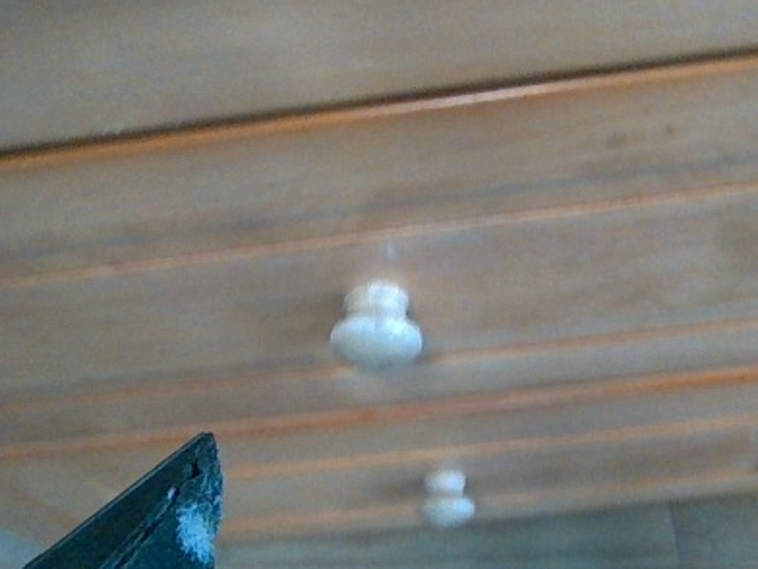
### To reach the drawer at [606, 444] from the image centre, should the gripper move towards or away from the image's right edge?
Towards.

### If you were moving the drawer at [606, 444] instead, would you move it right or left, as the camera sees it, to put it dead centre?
Left.

